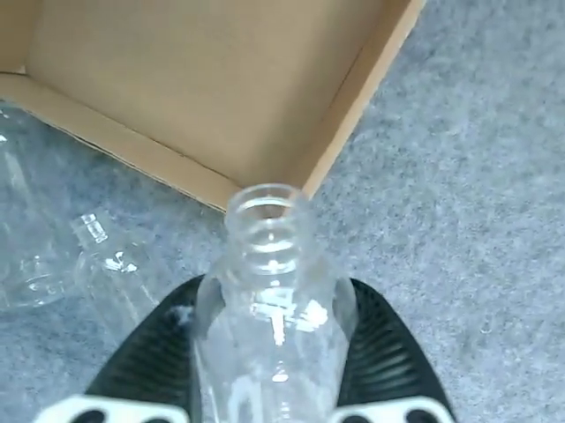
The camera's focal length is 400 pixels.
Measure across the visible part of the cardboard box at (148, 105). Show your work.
Real size ~ 13.8 cm
Edges: (17, 105), (365, 105)
Size in the image = 365 - 17 = 348 px
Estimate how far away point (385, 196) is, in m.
0.216
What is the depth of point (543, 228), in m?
0.224
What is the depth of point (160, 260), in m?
0.226
